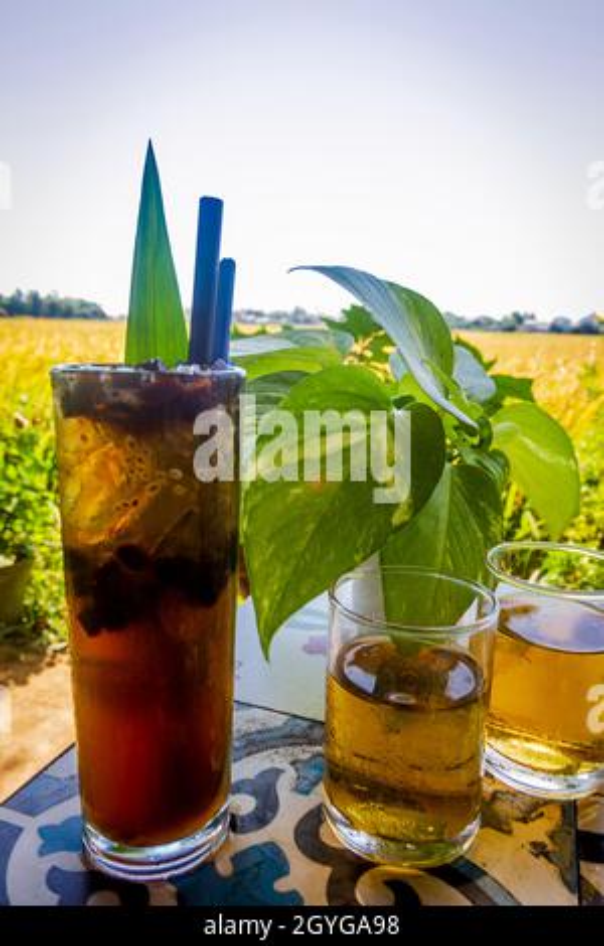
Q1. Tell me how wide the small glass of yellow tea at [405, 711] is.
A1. 4.9 centimetres

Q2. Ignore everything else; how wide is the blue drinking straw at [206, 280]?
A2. 0.7 centimetres

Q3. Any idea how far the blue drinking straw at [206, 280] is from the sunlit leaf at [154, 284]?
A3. 2.1 centimetres

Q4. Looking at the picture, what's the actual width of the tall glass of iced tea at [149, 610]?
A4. 5.0 centimetres

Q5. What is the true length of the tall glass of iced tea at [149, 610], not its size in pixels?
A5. 15.4 centimetres

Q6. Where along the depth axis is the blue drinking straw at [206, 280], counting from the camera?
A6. 27.2 centimetres

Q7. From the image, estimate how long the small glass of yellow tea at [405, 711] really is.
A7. 9.5 centimetres

